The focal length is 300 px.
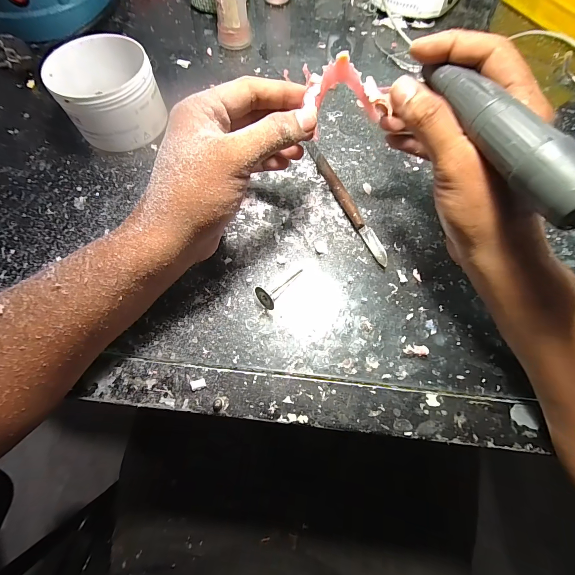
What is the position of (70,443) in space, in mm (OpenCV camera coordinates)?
(-673, 483, 926)

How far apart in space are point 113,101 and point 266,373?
0.27 meters

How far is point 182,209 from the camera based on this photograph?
17.6 centimetres

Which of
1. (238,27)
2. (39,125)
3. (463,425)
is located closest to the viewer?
(463,425)

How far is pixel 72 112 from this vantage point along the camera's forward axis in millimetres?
274

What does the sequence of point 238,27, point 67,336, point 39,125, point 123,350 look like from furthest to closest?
1. point 238,27
2. point 39,125
3. point 123,350
4. point 67,336

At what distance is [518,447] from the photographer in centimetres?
20.6

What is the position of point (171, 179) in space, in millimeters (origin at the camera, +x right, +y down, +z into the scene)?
(-69, -64, 177)

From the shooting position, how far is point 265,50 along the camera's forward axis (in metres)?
0.38

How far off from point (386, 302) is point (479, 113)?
0.453 feet

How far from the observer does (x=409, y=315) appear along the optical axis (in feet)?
0.79

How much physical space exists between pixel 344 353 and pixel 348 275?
67 millimetres

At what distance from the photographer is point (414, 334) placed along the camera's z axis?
236 millimetres

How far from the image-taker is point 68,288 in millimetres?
173

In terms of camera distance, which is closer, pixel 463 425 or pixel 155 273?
pixel 155 273

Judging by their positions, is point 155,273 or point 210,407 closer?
point 155,273

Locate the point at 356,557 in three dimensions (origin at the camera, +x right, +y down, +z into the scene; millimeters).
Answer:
(81, 319, 353)

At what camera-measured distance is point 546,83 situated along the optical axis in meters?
0.36

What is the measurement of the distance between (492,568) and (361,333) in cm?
104.7

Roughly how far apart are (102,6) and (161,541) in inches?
26.97

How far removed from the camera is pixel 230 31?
36.5 cm

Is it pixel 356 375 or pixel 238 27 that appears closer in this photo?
pixel 356 375

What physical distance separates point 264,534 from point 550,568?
866 millimetres
